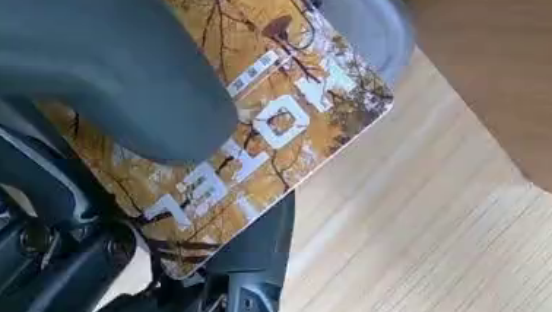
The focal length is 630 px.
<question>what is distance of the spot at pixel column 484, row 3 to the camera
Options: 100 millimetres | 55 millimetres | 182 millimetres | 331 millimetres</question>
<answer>182 millimetres</answer>
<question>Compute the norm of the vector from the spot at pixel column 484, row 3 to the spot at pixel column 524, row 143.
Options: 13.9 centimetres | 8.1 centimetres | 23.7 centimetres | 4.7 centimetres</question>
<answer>8.1 centimetres</answer>
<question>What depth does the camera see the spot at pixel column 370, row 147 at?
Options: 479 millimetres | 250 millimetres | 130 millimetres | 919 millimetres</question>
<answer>250 millimetres</answer>
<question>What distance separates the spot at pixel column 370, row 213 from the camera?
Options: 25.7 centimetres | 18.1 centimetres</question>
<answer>25.7 centimetres</answer>
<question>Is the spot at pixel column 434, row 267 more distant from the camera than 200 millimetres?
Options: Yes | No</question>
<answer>Yes</answer>
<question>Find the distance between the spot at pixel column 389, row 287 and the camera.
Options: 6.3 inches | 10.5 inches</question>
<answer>10.5 inches</answer>
